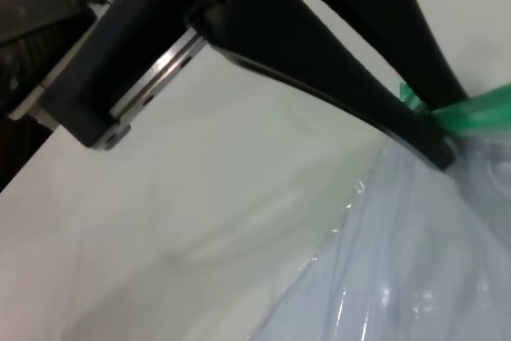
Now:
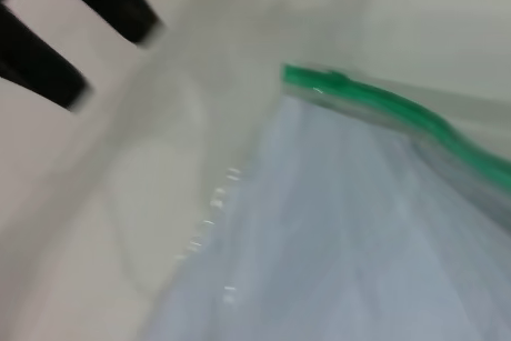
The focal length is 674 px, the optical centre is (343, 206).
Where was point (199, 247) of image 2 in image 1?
[330, 257]
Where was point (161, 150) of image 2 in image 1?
[304, 158]
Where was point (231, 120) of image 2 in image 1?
[380, 140]
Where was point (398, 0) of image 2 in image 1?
out of view
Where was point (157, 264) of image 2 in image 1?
[285, 266]
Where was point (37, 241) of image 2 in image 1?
[169, 222]
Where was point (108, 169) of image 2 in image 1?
[248, 167]
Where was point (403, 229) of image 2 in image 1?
out of view
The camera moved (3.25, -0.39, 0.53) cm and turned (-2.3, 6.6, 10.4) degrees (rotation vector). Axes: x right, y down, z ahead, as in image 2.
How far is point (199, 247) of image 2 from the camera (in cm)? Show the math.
In image 1: (330, 257)
Lens distortion: small
With the camera's turn undone = (330, 257) rotated by (2.3, -6.6, -10.4) degrees = (259, 239)
Parallax in x = 259 - 199 = 60 px
Pixels from centre = 259 - 343 = -84 px
Depth = (focal length * move right - pixels from centre * move ahead) / parallax = (674 * 3.25 - (-84) * 0.53) / 60 = (2190.5 - (-44.52)) / 60 = 2235.02 / 60 = 37.3 cm
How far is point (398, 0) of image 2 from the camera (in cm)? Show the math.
In image 1: out of view, so can't triangulate
Depth by eye: about 35.4 cm
